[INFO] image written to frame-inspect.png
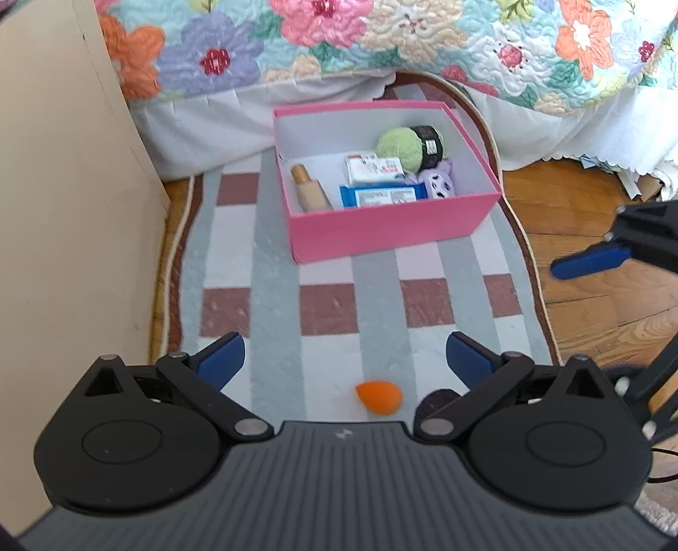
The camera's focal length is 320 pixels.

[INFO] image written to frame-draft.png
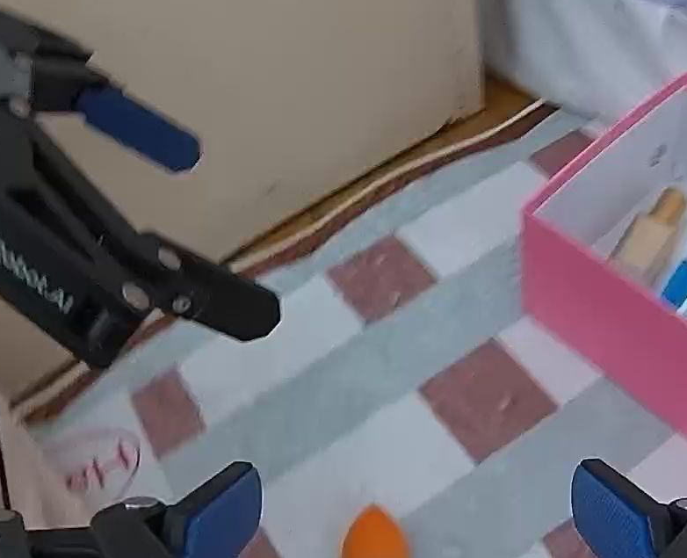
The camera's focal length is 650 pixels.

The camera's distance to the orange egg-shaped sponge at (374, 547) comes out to 345 mm.
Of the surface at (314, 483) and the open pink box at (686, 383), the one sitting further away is the surface at (314, 483).
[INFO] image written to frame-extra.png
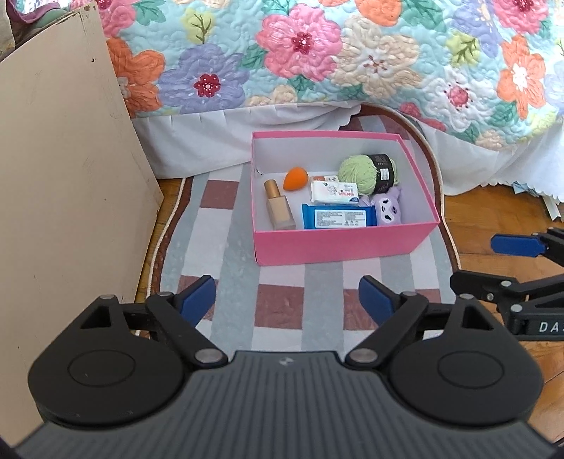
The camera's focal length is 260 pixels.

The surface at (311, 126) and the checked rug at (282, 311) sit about 382 mm from each other.
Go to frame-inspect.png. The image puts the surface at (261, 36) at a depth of 377 mm.
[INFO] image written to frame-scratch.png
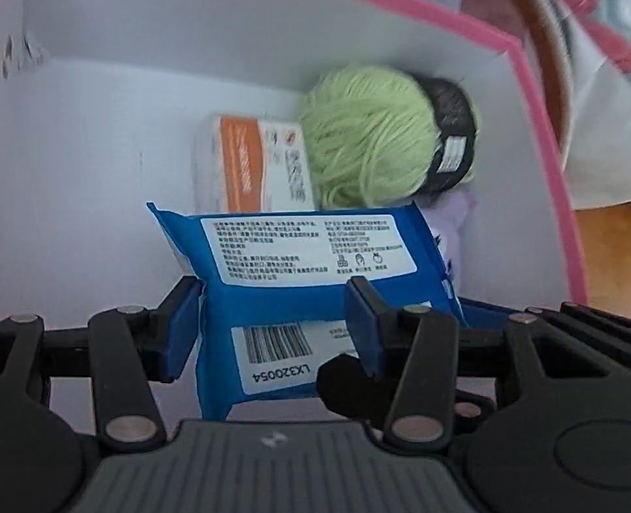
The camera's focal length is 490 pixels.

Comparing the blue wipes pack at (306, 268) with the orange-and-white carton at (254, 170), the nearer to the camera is the blue wipes pack.
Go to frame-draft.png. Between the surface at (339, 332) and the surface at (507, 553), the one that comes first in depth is the surface at (507, 553).
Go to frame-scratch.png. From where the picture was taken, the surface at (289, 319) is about 159 mm away.
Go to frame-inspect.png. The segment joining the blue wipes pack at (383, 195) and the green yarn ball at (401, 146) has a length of 89 mm.
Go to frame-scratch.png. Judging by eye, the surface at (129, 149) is 237 mm from the camera.
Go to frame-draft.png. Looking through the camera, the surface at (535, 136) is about 565 mm away.
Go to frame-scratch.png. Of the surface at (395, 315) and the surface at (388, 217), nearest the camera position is the surface at (395, 315).
